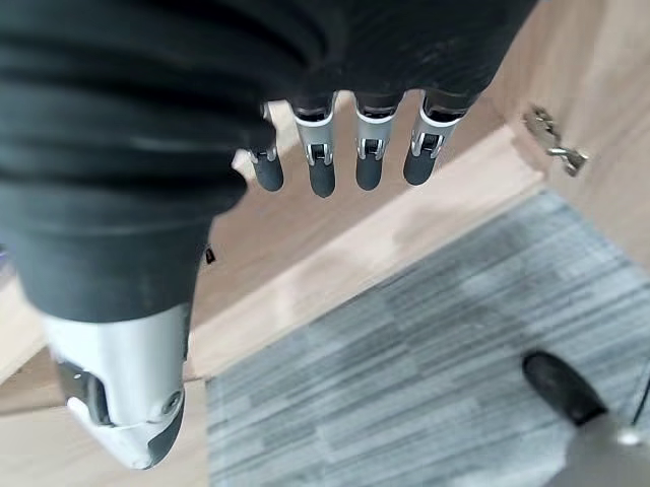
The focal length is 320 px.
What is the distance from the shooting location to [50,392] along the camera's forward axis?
0.510m

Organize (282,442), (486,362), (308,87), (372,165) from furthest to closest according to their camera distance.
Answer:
(282,442), (486,362), (372,165), (308,87)

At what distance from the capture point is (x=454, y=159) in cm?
57.9

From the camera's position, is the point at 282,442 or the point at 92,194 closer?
the point at 92,194

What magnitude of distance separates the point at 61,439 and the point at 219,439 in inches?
14.47

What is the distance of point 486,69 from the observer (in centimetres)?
7.6

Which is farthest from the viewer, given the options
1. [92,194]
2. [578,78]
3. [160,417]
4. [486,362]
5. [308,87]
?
[486,362]

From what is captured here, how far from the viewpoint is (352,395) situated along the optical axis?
666mm

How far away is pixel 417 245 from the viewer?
0.592 metres

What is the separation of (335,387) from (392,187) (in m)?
0.429

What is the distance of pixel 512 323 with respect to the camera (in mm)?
565

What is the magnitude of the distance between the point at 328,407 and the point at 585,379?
1.480 ft

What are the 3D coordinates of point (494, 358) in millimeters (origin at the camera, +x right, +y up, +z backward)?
(328, -178, -568)

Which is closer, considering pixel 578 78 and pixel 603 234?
pixel 578 78

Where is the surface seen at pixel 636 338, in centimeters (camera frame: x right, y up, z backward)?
(50.5, -12.5, -48.9)

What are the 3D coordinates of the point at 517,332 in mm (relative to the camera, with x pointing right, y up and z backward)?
(363, -129, -560)

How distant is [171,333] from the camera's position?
8.3 cm

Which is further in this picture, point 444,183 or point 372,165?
point 444,183

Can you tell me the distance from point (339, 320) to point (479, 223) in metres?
0.340

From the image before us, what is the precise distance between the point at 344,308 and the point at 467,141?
0.398 meters

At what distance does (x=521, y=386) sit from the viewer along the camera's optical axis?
54.4 centimetres

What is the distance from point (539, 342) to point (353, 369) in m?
0.335

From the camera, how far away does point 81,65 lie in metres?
0.038
